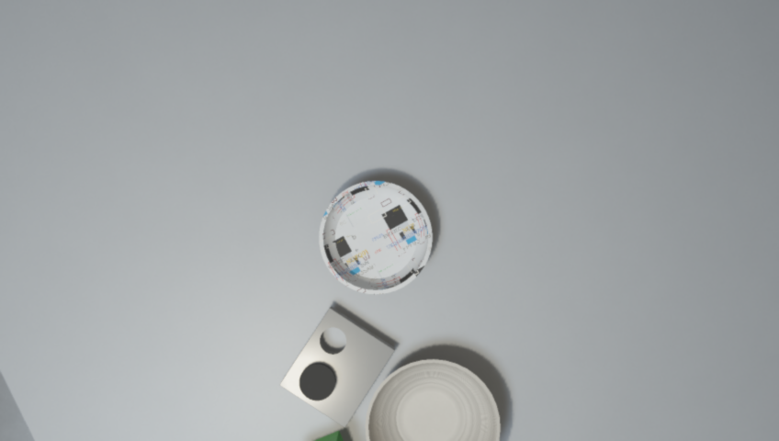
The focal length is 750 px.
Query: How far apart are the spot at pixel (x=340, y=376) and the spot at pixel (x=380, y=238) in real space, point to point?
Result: roughly 142 millimetres
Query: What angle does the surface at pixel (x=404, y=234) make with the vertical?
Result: roughly 90°
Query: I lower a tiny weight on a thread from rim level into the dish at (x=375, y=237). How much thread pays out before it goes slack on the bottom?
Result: roughly 22 millimetres
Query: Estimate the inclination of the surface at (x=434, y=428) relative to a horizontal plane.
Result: roughly 0°
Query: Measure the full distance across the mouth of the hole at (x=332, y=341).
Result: roughly 26 millimetres
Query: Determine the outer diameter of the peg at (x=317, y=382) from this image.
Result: roughly 36 millimetres
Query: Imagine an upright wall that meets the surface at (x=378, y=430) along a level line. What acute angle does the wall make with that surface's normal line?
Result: roughly 56°
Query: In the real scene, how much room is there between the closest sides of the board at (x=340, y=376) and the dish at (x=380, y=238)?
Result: roughly 29 millimetres
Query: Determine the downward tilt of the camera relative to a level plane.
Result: roughly 88°
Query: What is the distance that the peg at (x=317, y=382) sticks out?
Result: roughly 9 millimetres
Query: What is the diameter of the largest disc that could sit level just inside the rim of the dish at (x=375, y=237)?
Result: roughly 103 millimetres
